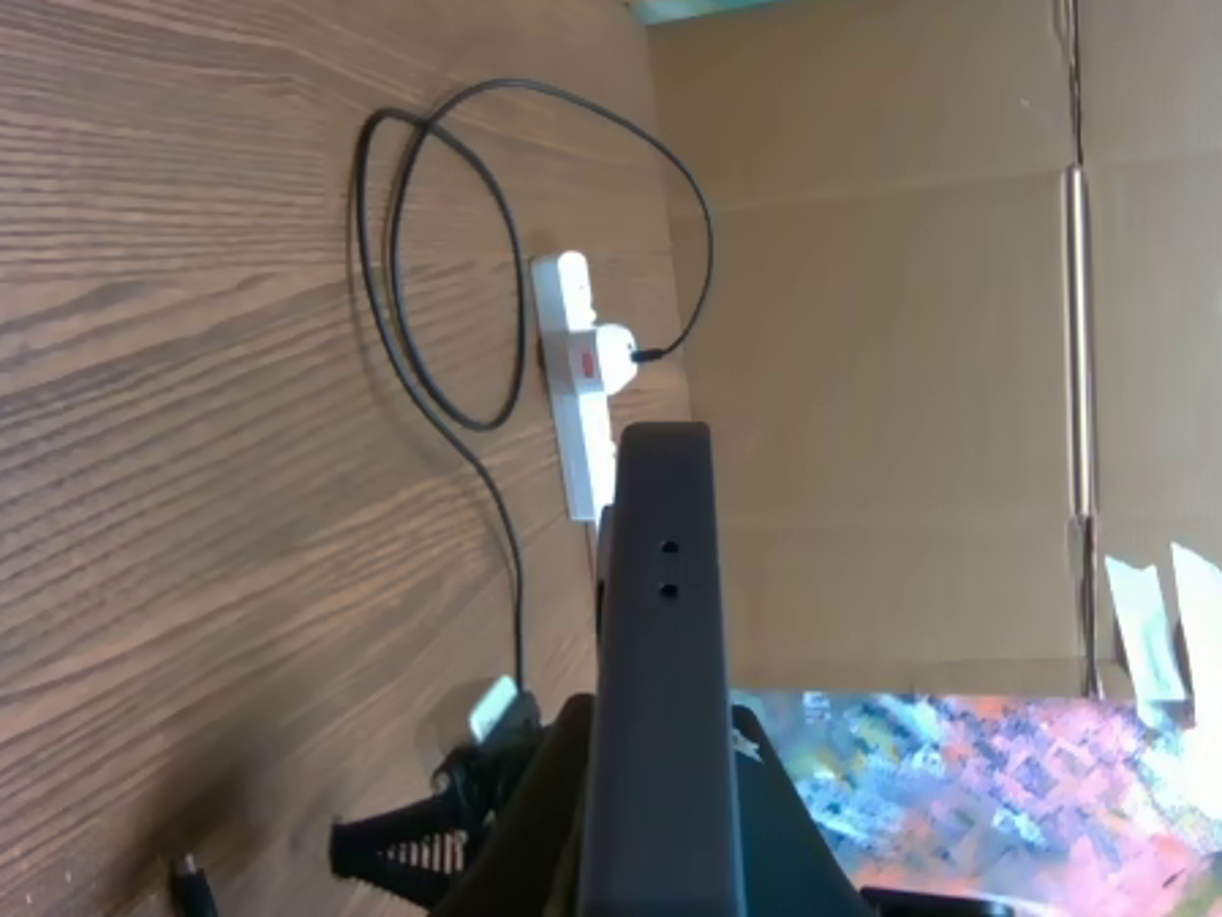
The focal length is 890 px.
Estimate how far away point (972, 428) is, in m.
0.982
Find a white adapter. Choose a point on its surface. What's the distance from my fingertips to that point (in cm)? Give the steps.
Where the fingertips would meet: at (666, 741), depth ≈ 9.5 cm
White adapter: at (591, 349), depth ≈ 64.0 cm
Ahead = object depth − fingertip depth = 64.0 − 9.5 = 54.5 cm
Right of the fingertips ≈ -5.9 cm
Down from the fingertips ≈ -9.1 cm
Straight-line distance = √(ahead² + right² + down²) = √(54.5² + (-5.9)² + (-9.1)²) = 55.6 cm
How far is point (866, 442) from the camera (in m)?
1.017
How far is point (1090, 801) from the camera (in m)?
1.035
